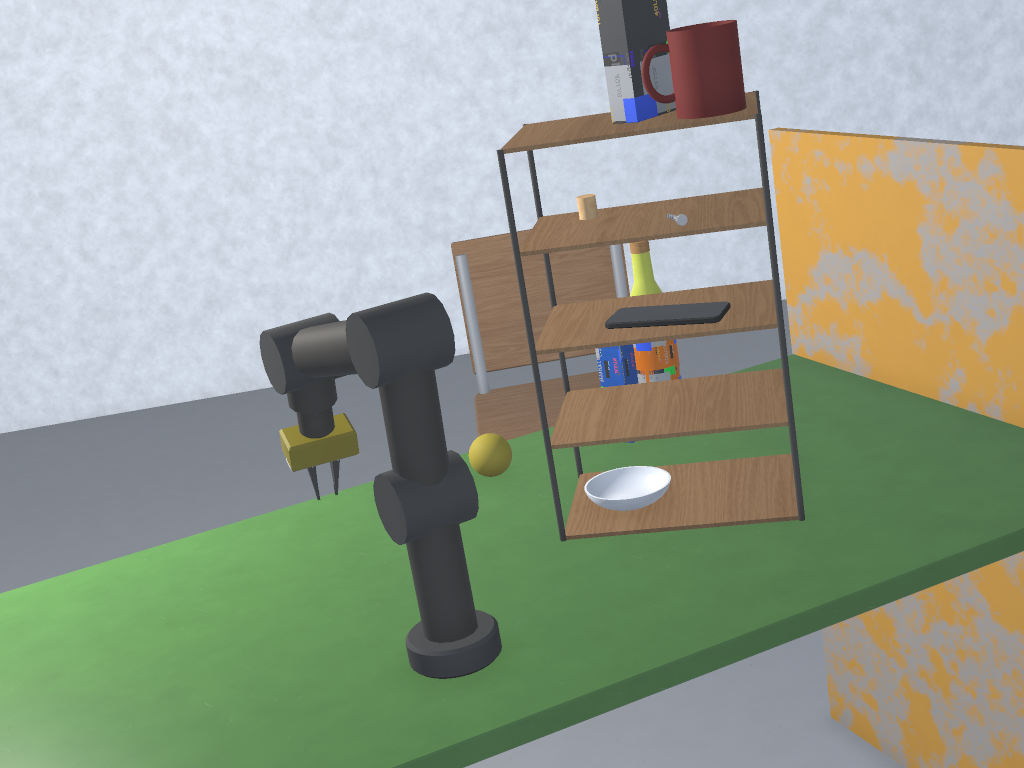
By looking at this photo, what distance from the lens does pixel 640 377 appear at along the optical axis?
222.3 cm

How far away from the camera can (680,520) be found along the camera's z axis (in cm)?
187.3

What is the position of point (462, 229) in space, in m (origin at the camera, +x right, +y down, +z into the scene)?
(-0.195, -0.609, 5.542)

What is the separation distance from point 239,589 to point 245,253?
3762 millimetres

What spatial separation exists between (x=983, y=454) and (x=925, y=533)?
264 mm

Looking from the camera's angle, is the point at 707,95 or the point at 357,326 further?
the point at 707,95

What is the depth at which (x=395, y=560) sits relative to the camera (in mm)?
1913

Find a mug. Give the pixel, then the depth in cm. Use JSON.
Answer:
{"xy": [701, 70], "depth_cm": 169.5}

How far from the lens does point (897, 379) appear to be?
225.5cm

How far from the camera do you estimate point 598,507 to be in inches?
77.20

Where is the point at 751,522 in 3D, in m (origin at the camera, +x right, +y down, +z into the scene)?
(0.313, 0.181, 1.839)

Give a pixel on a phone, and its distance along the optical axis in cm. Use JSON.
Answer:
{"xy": [668, 315], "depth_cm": 183.8}

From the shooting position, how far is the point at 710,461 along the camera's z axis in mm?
2059

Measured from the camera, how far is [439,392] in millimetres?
5233

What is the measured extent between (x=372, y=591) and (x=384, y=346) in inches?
19.41

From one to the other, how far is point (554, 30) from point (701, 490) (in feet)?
12.144

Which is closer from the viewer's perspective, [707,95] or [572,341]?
[707,95]

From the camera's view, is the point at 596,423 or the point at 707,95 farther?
the point at 596,423

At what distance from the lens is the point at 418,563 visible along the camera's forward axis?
155.9 cm
